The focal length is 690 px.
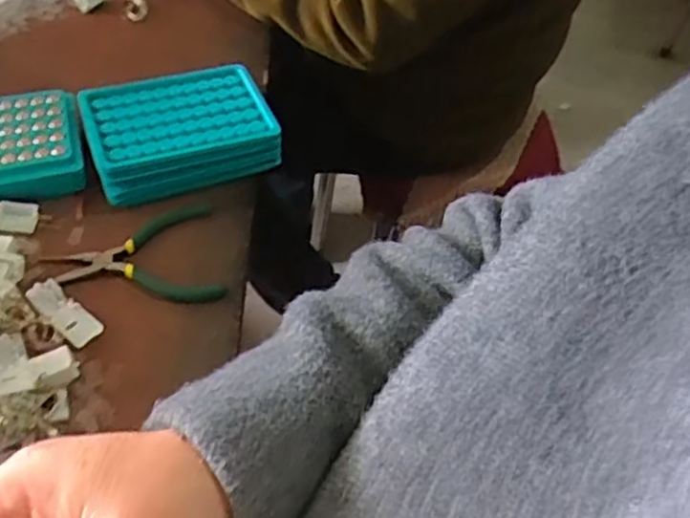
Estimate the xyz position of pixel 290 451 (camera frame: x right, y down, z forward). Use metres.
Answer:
(-0.021, 0.074, 0.266)

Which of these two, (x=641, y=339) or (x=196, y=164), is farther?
(x=196, y=164)

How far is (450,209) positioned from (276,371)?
0.521ft

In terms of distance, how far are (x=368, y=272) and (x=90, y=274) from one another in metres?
0.222

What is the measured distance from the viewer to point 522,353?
0.809ft

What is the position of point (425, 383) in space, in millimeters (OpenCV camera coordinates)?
(31, 48, 264)

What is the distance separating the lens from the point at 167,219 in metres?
0.502

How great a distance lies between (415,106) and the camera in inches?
30.57

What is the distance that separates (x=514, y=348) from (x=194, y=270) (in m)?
0.281

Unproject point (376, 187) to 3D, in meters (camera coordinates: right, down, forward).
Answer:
(0.044, -0.101, 0.976)

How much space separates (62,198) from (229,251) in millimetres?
139

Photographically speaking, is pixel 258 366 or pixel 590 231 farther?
pixel 258 366

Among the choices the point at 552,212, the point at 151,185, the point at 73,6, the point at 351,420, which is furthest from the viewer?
the point at 73,6

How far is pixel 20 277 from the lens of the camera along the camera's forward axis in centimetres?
46.0

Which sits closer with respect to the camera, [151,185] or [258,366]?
[258,366]

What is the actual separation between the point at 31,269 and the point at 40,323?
0.052 m

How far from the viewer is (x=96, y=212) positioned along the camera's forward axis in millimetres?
505

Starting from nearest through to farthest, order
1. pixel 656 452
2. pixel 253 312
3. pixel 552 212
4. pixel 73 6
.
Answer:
pixel 656 452, pixel 552 212, pixel 73 6, pixel 253 312

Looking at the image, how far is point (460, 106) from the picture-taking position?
2.667 ft

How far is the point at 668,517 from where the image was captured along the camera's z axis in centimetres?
19.7

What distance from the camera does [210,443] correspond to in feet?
0.843

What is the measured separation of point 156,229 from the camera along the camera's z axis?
49.8 centimetres

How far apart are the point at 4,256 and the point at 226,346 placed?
160mm
